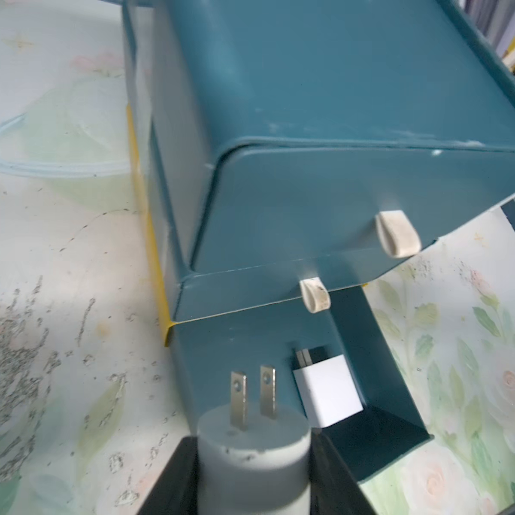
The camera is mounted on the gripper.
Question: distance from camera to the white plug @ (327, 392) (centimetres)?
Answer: 26.2

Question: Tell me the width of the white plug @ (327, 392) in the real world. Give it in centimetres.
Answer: 5.2

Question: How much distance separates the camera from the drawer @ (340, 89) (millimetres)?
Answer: 99

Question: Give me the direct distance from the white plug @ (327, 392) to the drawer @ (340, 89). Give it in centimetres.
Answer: 23.2

